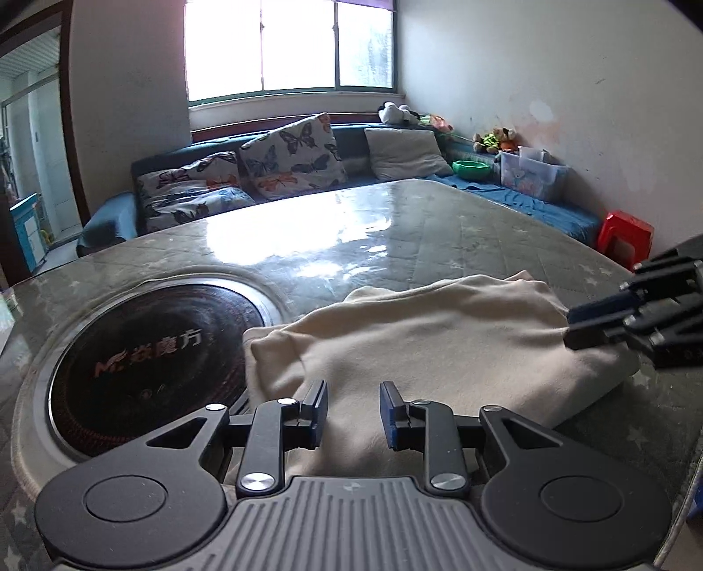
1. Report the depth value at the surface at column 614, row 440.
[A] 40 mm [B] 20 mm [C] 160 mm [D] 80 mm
[C]
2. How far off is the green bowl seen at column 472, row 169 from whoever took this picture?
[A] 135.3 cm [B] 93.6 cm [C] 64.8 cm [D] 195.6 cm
[D]
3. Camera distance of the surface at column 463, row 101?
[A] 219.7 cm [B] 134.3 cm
[A]
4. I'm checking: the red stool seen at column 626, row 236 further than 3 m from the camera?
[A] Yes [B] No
[B]
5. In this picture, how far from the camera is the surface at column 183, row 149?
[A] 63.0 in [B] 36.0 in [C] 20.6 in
[A]
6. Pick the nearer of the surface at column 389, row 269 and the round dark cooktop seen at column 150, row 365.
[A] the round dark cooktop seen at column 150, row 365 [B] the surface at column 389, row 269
[A]
